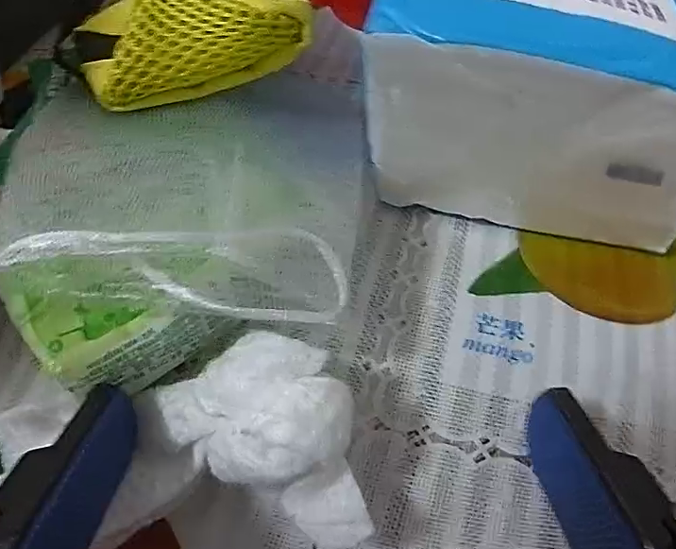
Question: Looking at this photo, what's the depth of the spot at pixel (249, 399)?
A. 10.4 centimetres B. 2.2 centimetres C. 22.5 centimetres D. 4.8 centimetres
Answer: A

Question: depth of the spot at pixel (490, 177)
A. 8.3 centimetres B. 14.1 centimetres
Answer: B

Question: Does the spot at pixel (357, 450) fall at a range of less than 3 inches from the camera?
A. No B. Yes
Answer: A

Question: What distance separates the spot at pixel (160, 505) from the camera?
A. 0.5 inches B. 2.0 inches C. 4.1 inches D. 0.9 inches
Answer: C

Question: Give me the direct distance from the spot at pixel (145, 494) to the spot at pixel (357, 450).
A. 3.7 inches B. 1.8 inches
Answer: B

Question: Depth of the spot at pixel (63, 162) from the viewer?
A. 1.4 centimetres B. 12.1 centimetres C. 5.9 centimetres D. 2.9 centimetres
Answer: B

